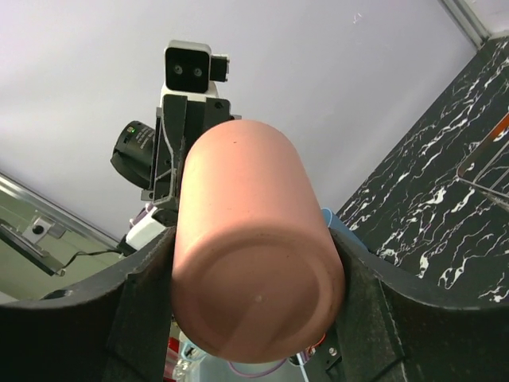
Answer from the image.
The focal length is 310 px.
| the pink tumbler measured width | 5.6 cm. |
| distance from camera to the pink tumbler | 10.2 cm. |
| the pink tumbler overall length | 10.9 cm. |
